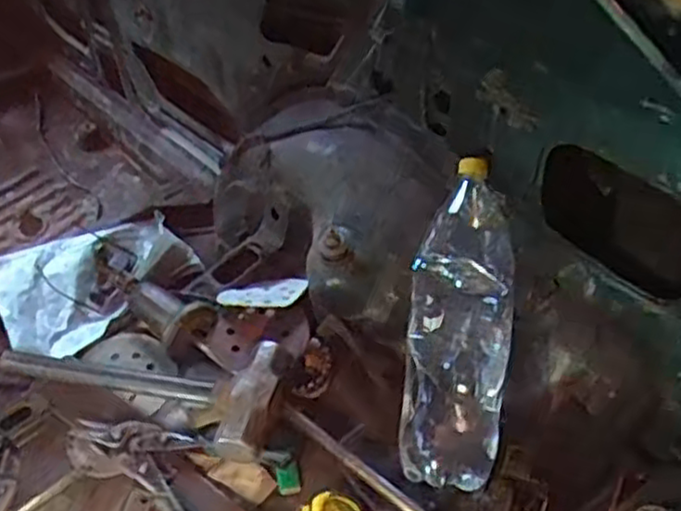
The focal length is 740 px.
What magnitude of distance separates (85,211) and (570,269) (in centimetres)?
131.8

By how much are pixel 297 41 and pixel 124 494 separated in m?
0.693

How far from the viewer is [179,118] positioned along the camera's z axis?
5.433ft

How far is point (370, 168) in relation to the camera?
0.861 meters

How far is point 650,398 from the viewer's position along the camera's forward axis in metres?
0.749

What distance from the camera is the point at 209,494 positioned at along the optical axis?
75.8 centimetres

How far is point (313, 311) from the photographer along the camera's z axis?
86.9 cm

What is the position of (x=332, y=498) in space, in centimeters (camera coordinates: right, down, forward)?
(-0.8, 24.0, 71.8)

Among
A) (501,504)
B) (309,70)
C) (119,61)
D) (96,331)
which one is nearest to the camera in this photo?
(501,504)

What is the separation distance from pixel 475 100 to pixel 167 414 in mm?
489

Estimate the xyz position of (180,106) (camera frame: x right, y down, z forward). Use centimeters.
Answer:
(-35.4, -32.9, 163.4)

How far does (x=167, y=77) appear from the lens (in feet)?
5.254

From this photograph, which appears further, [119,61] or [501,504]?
[119,61]

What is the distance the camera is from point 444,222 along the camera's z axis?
826mm

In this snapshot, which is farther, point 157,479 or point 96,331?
point 96,331

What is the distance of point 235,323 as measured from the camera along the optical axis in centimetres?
89.1

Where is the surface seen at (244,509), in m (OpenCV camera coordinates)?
(-0.099, 0.260, 0.745)

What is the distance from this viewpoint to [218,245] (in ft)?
4.476

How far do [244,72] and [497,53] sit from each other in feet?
2.219

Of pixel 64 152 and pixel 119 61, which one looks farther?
pixel 64 152

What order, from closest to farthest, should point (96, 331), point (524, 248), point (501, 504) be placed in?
point (501, 504)
point (524, 248)
point (96, 331)

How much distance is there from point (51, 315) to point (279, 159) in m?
0.605

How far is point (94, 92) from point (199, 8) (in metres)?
0.761
